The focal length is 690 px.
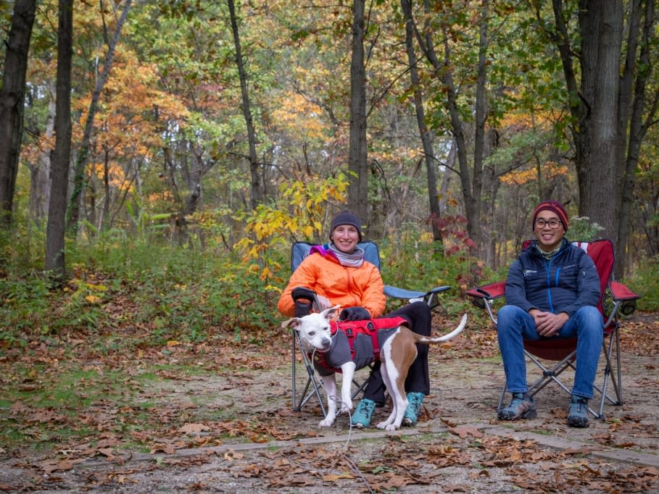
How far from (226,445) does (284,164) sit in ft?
69.8

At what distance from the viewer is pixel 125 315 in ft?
25.4

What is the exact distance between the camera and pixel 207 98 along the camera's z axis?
18.9 metres

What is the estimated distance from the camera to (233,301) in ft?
26.3

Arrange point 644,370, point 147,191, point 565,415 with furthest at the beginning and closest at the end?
1. point 147,191
2. point 644,370
3. point 565,415

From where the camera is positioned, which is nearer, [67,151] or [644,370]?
[644,370]

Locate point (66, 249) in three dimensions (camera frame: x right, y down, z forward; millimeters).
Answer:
(-3543, 34, 9206)

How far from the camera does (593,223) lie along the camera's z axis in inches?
318

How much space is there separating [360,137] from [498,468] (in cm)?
601

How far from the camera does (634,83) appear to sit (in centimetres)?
1295

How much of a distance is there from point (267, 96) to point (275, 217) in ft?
48.0

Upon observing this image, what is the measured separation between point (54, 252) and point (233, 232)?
12.0m

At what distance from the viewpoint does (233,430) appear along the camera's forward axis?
3693mm

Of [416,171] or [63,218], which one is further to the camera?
[416,171]

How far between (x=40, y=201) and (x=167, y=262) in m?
20.8

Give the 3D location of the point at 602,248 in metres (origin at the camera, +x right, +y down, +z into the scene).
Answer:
(1.83, 0.01, 4.62)

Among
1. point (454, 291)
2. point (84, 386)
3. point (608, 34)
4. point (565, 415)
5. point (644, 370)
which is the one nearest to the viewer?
point (565, 415)

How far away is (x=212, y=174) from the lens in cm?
3199

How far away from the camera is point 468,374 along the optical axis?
588cm

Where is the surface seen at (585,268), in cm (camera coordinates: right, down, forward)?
(162, 13, 435)

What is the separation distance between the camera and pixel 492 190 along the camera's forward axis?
22.6m

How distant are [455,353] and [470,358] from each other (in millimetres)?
289

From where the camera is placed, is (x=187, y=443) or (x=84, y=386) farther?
(x=84, y=386)
